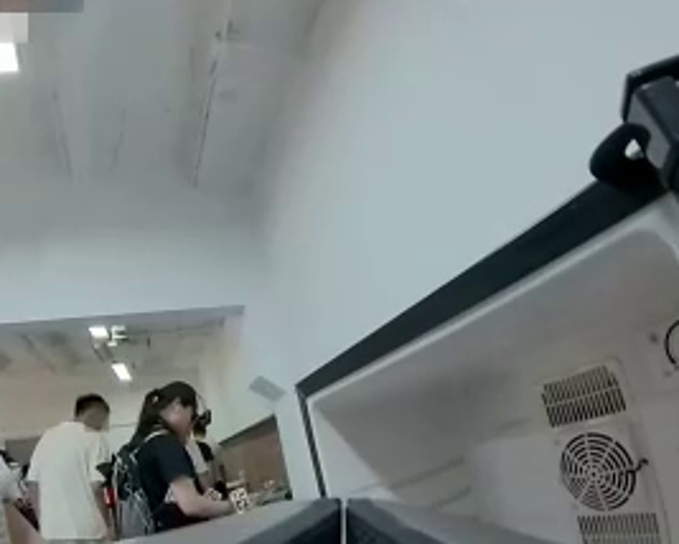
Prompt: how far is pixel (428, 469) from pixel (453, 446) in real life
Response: 47 mm

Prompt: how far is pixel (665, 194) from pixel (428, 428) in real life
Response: 405 mm

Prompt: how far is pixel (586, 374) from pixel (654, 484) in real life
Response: 113 mm

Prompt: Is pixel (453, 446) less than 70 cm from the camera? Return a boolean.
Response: True

